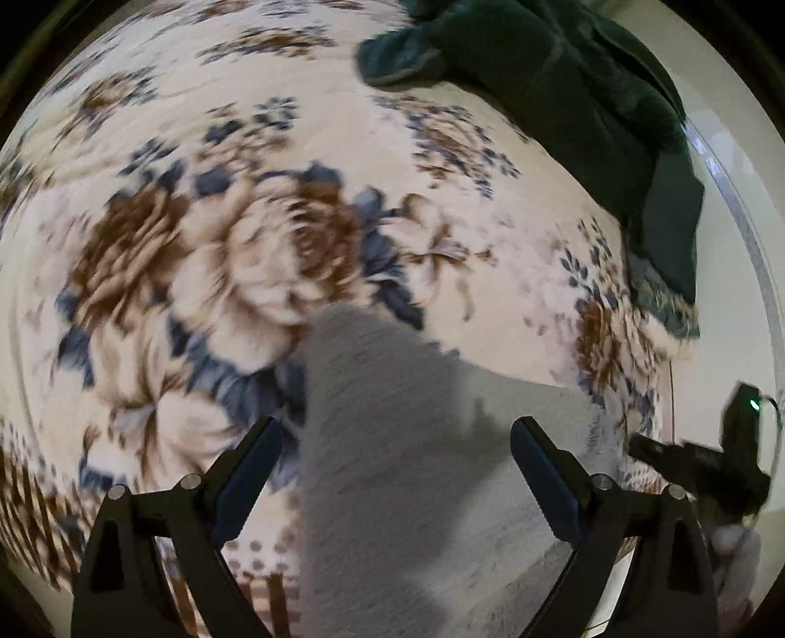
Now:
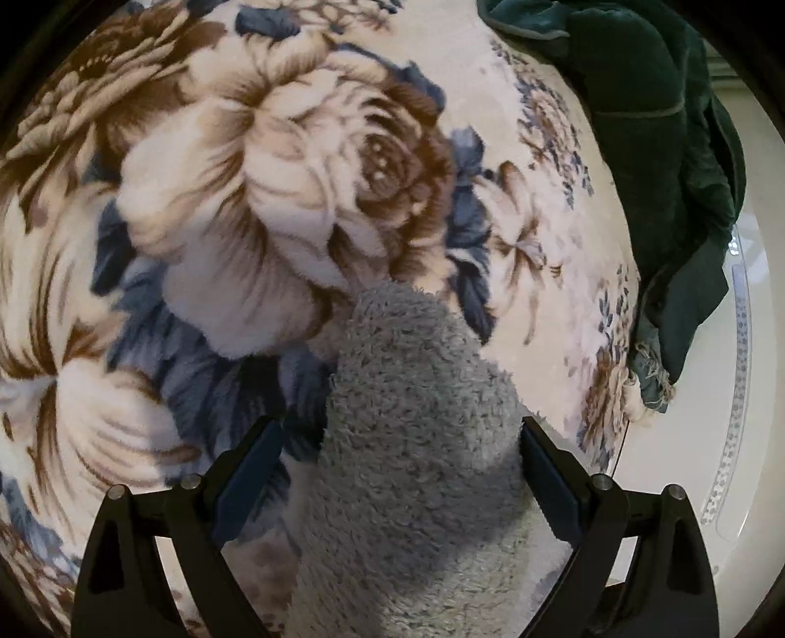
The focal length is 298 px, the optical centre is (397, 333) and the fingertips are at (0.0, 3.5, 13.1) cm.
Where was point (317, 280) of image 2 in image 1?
[286, 322]
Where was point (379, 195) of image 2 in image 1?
[312, 263]
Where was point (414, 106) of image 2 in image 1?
[320, 194]
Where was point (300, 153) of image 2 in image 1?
[258, 259]
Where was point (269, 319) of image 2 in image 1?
[266, 349]
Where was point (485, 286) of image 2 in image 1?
[405, 290]
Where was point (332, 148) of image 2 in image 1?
[274, 249]
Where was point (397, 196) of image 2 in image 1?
[323, 259]
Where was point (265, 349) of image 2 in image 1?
[267, 365]
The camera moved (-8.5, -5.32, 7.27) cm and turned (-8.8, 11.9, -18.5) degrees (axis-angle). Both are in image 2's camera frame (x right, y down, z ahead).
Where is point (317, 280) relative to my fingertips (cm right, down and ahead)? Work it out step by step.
Same point in image 1: (286, 322)
Lens distortion: small
Corrected for the turn = (286, 322) rotated by (8.8, -11.9, 18.5) degrees = (224, 222)
Parallax in x = 224 - 317 = -93 px
Pixels from centre = 224 - 397 = -173 px
Depth = (focal length * move right - pixels from centre * move ahead) / parallax = (298 * (-8.5) - (-173) * 7.27) / (-93) = (-2533 - (-1257.71)) / (-93) = -1275.29 / (-93) = 13.7 cm
Right of the camera = (x - centre x) * depth / focal length = (317 - 397) * 13.7 / 298 = -3.7 cm
Down from the camera = (y - centre y) * depth / focal length = (280 - 333) * 13.7 / 298 = -2.4 cm
From the fingertips = (right, down, depth) - fingertips = (-3.7, -2.4, 13.7) - (0.0, 3.5, 13.1) = (-3.7, -5.9, 0.6) cm
Between the fingers? no
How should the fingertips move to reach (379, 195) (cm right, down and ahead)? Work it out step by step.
Same point in image 1: (312, 263)
Lens distortion: small
Corrected for the turn = (312, 263) rotated by (8.8, -11.9, 18.5) degrees = (273, 167)
Parallax in x = 273 - 379 = -106 px
Pixels from centre = 273 - 397 = -124 px
Depth = (focal length * move right - pixels from centre * move ahead) / parallax = (298 * (-8.5) - (-124) * 7.27) / (-106) = (-2533 - (-901.48)) / (-106) = -1631.52 / (-106) = 15.4 cm
Right of the camera ≈ -1.0 cm
Down from the camera ≈ -7.7 cm
From the fingertips = (right, down, depth) - fingertips = (-1.0, -7.7, 15.4) - (0.0, 3.5, 13.1) = (-1.0, -11.2, 2.3) cm
Between the fingers? no
